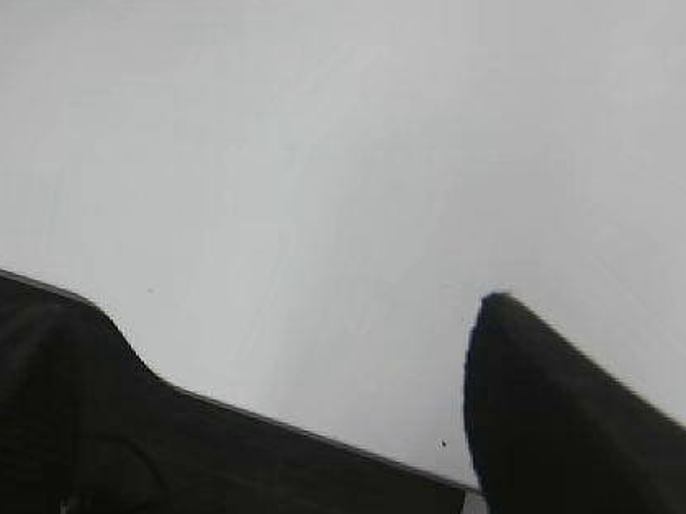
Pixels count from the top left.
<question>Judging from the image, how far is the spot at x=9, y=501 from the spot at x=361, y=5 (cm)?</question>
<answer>It's about 34.0 cm.</answer>
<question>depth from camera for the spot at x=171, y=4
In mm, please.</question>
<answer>Roughly 391 mm.</answer>
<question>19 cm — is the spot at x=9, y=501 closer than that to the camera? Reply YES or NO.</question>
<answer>YES</answer>
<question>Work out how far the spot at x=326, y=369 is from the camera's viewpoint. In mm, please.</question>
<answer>Roughly 335 mm from the viewpoint.</answer>
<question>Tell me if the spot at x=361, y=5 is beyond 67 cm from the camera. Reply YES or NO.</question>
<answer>NO</answer>
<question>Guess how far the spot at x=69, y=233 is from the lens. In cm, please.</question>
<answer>It's 35.0 cm away.</answer>
